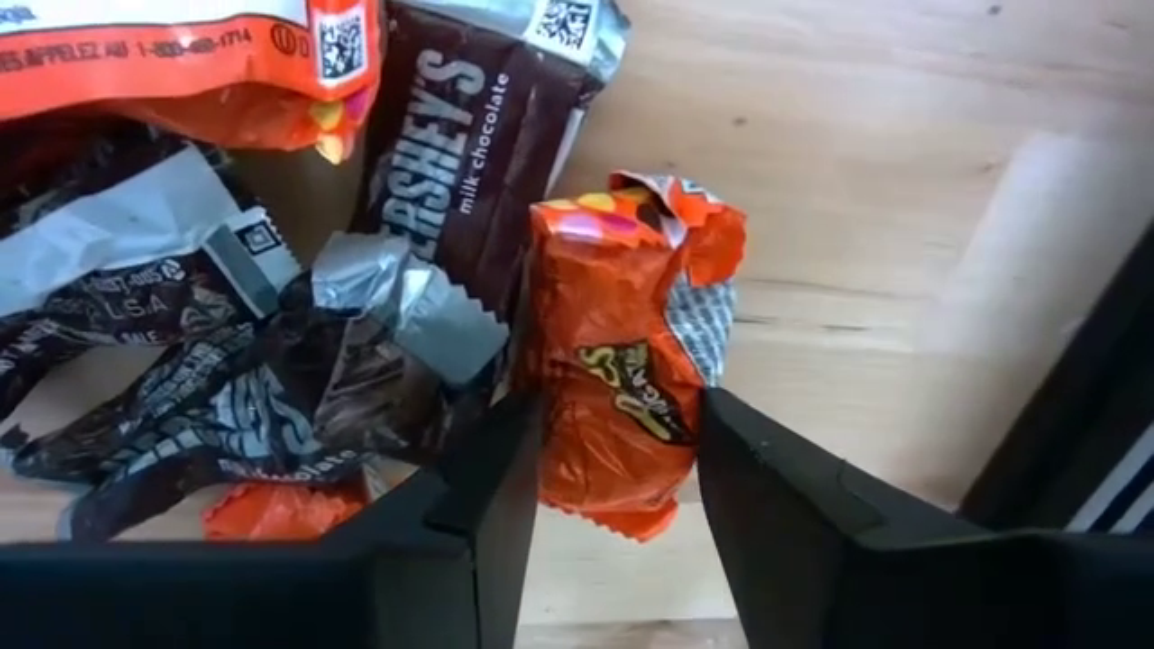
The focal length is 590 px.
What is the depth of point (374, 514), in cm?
6.3
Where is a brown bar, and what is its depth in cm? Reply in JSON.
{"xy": [471, 125], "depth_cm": 7.5}
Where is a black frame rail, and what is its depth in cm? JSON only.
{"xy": [1082, 449], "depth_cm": 12.9}
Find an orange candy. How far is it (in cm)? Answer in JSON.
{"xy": [559, 449], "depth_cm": 9.8}
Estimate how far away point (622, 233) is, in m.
0.083
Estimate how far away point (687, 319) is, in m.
0.094
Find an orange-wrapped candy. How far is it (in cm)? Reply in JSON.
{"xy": [622, 390], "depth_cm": 9.4}
